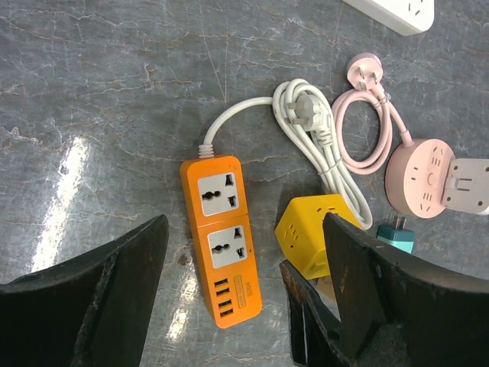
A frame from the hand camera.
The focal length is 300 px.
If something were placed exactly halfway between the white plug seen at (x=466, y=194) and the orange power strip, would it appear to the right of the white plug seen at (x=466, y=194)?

No.

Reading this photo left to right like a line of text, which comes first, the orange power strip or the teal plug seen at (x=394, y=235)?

The orange power strip.

